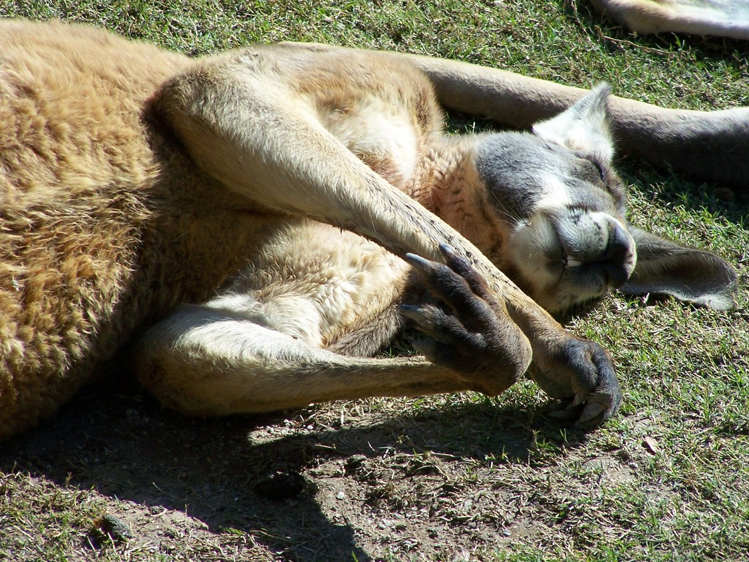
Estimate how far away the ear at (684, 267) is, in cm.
712.0
